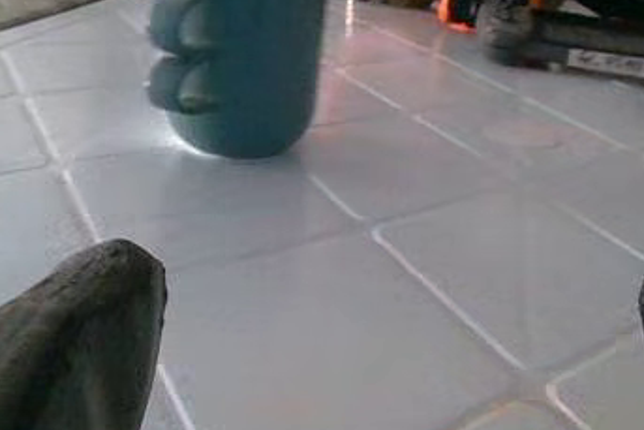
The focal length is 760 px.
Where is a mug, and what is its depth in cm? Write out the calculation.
Location: (239, 8)
Edges: (153, 40), (317, 58)
Size in pixels = √((317 - 153)² + (58 - 40)²) = 165 px
Actual size ≈ 7.2 cm
Depth = focal length × actual size / size in pixels = 760 × 7.2 / 165 = 33.2 cm
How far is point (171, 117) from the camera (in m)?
0.347
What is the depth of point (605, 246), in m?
0.320
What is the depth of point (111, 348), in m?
0.081
